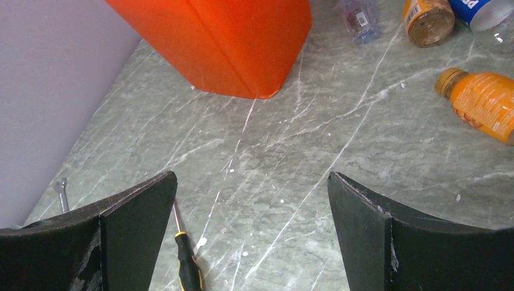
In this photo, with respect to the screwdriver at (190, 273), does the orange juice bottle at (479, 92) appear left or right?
right
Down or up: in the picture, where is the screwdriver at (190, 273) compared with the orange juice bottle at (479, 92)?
down
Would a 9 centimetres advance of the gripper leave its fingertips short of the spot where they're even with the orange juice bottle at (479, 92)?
yes
